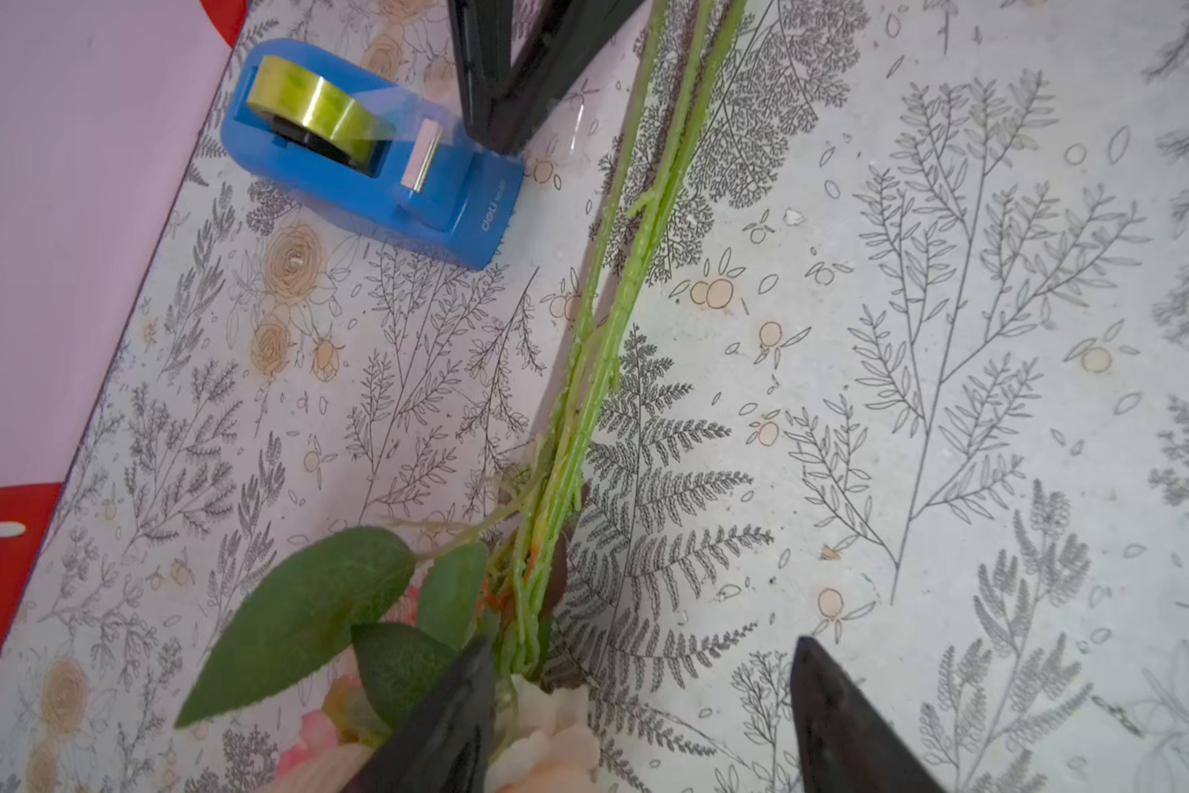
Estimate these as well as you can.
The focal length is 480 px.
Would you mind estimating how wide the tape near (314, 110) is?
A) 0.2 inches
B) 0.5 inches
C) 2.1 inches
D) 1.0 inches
D
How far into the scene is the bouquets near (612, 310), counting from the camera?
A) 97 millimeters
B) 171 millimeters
B
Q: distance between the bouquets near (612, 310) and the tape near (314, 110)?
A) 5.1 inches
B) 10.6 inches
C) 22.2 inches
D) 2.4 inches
A
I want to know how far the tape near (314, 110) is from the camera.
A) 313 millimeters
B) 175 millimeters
B
